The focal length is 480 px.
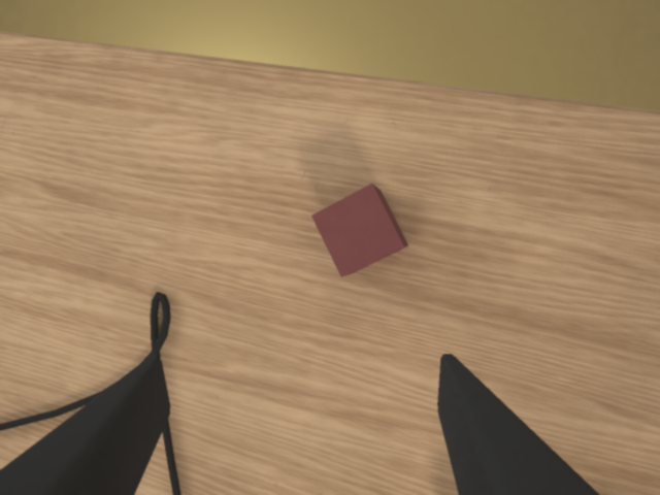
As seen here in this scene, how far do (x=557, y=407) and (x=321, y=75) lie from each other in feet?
0.542

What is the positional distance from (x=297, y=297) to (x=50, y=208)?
0.135 m

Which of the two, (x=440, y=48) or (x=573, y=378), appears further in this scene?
(x=440, y=48)

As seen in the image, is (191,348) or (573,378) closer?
(573,378)

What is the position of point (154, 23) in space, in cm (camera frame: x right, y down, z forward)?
(-41.4, -52.9, 114.2)

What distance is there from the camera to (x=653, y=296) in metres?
0.180

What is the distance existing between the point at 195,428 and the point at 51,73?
0.186 m

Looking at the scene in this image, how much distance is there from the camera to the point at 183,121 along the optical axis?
0.223m

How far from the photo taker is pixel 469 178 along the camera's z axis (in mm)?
194

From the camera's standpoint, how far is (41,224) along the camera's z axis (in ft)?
0.793

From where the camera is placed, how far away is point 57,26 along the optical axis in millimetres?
1204

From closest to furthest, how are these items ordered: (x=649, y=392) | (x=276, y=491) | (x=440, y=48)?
1. (x=649, y=392)
2. (x=276, y=491)
3. (x=440, y=48)

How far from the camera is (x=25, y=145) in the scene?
0.243 meters

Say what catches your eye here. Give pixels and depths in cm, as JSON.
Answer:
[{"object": "cube", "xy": [359, 230], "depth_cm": 17.9}]

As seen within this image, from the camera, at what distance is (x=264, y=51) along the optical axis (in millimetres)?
1080

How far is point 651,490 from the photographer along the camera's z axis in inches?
7.11

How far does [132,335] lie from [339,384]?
0.335 ft

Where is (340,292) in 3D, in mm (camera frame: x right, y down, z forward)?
(5, 19, 207)
